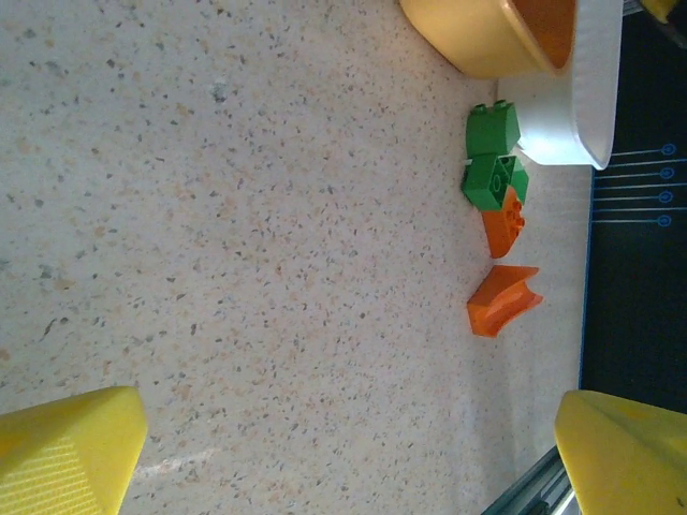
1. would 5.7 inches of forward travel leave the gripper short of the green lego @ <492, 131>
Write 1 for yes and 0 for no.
1
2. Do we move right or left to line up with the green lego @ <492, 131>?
My answer: right.
